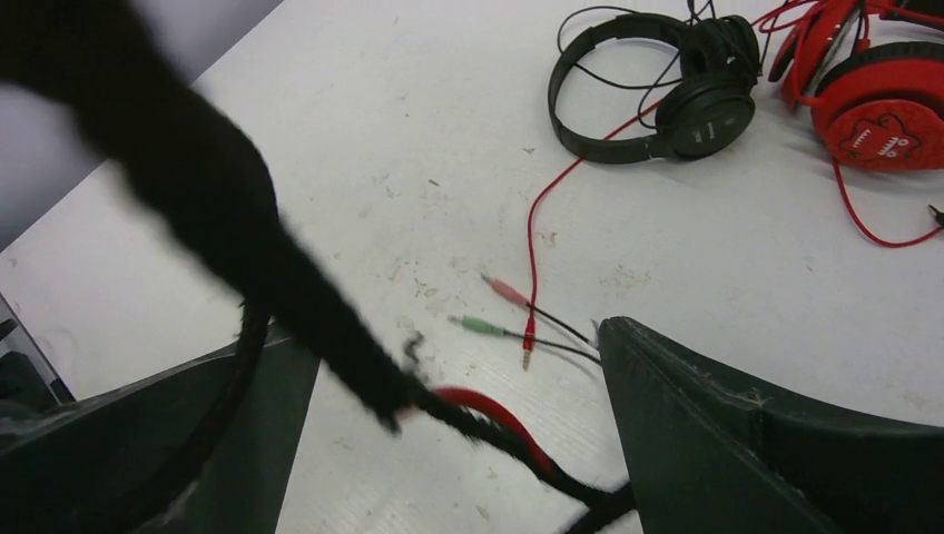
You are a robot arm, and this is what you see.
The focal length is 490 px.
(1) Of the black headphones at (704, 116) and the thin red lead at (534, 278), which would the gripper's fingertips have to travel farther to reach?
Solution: black headphones
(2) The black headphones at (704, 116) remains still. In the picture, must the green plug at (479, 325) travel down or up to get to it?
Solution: up
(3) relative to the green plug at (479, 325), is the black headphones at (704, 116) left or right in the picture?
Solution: right
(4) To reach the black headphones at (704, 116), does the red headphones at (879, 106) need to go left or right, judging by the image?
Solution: left
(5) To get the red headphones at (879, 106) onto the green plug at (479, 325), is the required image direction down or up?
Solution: down
